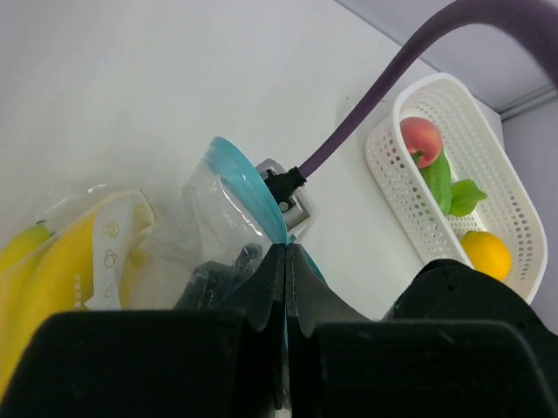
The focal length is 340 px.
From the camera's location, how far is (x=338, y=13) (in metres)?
0.57

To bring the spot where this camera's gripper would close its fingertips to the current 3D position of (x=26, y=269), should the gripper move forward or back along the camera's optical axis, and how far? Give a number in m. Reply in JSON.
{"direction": "forward", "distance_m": 0.073}

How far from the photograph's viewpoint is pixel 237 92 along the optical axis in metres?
0.42

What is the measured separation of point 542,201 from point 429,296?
2.468 feet

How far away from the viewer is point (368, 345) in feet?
0.10

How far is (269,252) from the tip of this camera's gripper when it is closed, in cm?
1.7

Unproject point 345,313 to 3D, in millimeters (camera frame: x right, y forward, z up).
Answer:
(14, 79, -24)

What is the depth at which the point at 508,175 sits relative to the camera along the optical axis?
56.6 centimetres

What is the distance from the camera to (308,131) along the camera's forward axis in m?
0.47

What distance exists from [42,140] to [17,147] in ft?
0.06

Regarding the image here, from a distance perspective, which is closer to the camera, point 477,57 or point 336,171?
point 336,171

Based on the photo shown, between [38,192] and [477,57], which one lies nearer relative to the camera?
[38,192]

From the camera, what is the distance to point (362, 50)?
1.898 feet

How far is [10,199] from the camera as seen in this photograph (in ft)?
0.91

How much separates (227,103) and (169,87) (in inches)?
2.71

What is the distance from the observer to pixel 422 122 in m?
0.49

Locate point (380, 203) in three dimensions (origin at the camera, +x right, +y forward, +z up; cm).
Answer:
(14.3, 50.1, 0.9)

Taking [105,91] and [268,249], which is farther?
[105,91]

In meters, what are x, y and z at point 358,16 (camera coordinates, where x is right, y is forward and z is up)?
(0.137, 0.613, 0.350)

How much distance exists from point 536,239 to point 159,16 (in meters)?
0.66

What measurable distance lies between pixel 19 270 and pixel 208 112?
0.806ft

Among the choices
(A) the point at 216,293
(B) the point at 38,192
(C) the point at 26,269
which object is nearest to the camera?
(A) the point at 216,293

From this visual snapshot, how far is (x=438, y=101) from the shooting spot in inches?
22.39

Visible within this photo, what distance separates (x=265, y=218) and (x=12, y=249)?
200 mm

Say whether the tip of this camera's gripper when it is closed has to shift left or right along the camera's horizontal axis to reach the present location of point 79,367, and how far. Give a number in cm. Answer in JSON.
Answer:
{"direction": "left", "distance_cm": 2.0}

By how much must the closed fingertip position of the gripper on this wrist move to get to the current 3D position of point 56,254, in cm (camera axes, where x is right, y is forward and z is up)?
(-15.0, 7.1, -1.0)

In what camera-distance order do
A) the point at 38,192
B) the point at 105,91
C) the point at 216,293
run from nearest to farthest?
the point at 216,293 < the point at 38,192 < the point at 105,91
